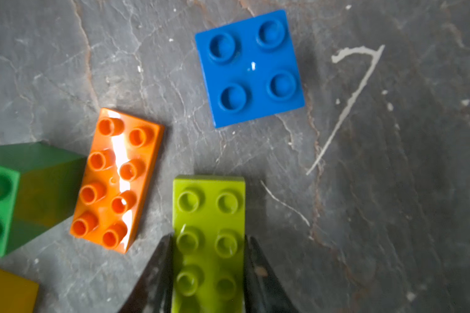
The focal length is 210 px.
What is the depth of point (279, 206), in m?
0.106
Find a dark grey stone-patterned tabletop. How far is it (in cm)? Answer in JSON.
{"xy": [408, 134], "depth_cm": 10.1}
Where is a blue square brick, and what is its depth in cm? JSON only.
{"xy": [248, 68], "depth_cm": 7.2}
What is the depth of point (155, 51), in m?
0.109
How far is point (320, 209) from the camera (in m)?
0.105
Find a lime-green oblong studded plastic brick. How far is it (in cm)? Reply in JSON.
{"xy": [209, 212], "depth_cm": 8.6}
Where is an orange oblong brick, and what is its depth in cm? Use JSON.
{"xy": [117, 179], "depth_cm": 10.5}
